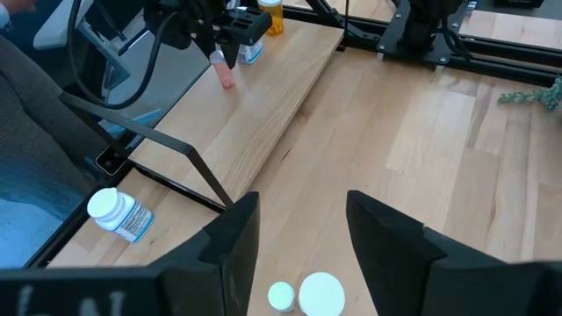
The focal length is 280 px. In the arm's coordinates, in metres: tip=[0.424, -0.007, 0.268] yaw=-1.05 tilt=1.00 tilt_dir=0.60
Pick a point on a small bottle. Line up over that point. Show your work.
Small bottle: at (124, 218)
Where the gripper would land: (316, 301)
Error right in the image ≈ -0.240 m
Error up in the image ≈ 0.103 m
Image right, in the arm's axes = (cos(yaw), sin(yaw)) = (cos(-1.05), sin(-1.05)) = (0.498, -0.867)
Image up, in the arm's axes = (-sin(yaw), cos(yaw)) = (0.867, 0.498)
Move = error right × image right + error up × image up = -0.240 × (0.498, -0.867) + 0.103 × (0.867, 0.498) = (-0.030, 0.259) m
Goal = tip + move = (0.424, -0.007) + (-0.030, 0.259) = (0.394, 0.252) m
Length of the move = √((-0.030)² + 0.259²) = 0.261 m
Lined up already (within 0.02 m)? 0.261 ≥ 0.02, so no
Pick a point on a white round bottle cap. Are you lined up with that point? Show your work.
White round bottle cap: at (320, 292)
Where the gripper would land: (316, 301)
Error right in the image ≈ 0.006 m
Error up in the image ≈ 0.008 m
Image right, in the arm's axes = (cos(yaw), sin(yaw)) = (cos(-1.05), sin(-1.05)) = (0.498, -0.867)
Image up, in the arm's axes = (-sin(yaw), cos(yaw)) = (0.867, 0.498)
Move = error right × image right + error up × image up = 0.006 × (0.498, -0.867) + 0.008 × (0.867, 0.498) = (0.010, -0.001) m
Goal = tip + move = (0.424, -0.007) + (0.010, -0.001) = (0.434, -0.008) m
Length of the move = √(0.010² + (-0.001)²) = 0.010 m
Lined up (within 0.02 m)? 0.010 < 0.02, so yes
